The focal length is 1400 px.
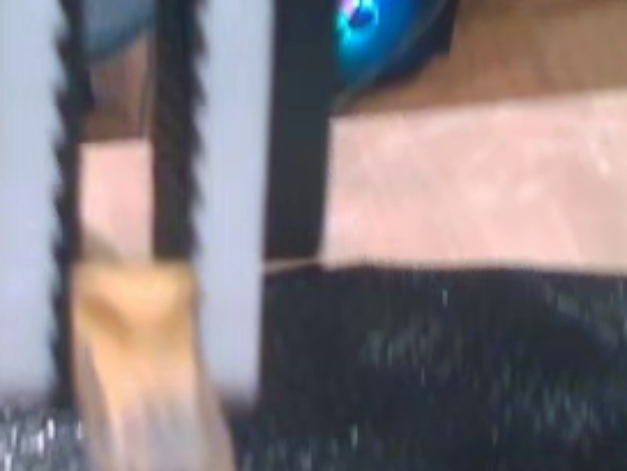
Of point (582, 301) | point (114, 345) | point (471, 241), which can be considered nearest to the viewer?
point (114, 345)

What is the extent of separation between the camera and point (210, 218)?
6.38 inches

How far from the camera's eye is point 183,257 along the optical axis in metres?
0.17

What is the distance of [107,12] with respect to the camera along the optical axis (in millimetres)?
1231

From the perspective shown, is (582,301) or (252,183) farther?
(582,301)

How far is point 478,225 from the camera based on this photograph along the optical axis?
698mm

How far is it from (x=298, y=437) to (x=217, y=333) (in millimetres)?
320

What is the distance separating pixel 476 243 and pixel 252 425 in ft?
0.78

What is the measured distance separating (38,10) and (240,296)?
0.133 ft

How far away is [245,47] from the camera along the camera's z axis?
161mm

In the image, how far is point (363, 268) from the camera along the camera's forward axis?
548 mm

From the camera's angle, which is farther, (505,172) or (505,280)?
(505,172)

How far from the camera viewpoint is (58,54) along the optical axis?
0.500 ft

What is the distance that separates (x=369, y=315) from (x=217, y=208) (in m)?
0.37

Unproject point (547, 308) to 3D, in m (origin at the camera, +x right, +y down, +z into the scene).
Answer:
(0.088, 0.027, 0.537)

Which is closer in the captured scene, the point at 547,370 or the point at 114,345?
the point at 114,345

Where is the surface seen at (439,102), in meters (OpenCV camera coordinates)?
(0.179, -0.189, 2.033)

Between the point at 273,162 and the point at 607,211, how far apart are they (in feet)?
1.86

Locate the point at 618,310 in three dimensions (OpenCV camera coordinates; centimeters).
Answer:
(11.4, 2.8, 54.0)

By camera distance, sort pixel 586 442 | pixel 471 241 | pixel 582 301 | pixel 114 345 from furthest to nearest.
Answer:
pixel 471 241
pixel 582 301
pixel 586 442
pixel 114 345

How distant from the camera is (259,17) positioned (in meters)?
0.16

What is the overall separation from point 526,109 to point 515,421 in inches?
12.01

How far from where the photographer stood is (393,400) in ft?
1.63
